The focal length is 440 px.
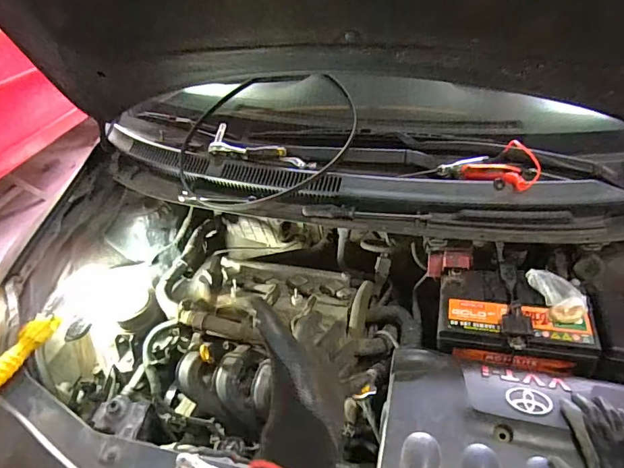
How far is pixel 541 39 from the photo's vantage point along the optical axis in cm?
68.9

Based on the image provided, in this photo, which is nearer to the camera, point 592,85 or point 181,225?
point 592,85

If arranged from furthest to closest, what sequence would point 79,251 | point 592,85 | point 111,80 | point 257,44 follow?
1. point 79,251
2. point 111,80
3. point 257,44
4. point 592,85

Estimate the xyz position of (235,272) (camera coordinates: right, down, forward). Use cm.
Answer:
(-17.9, 9.0, 105.7)

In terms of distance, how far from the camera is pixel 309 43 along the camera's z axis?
802mm

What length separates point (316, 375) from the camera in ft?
1.384

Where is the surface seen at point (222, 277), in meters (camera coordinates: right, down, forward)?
(-0.208, 0.101, 1.043)

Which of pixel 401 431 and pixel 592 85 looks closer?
pixel 401 431

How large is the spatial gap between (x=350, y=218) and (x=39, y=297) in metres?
0.690

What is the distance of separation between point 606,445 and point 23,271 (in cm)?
111.0

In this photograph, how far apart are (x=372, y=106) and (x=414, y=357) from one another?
30.66 inches

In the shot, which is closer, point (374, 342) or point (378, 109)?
point (374, 342)

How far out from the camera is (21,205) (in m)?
2.510

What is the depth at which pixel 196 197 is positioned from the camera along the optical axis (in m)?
0.944

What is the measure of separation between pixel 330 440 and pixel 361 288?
1.928 feet

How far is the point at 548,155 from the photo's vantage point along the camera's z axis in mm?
856

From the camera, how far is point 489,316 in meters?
0.758

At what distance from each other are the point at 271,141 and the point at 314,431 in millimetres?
752

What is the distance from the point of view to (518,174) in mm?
809

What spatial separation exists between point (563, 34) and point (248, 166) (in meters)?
0.614

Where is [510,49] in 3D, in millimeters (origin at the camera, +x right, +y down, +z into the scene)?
(330, -307, 726)

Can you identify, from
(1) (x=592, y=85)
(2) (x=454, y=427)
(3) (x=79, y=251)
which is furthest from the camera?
(3) (x=79, y=251)

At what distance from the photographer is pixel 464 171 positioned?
33.55 inches
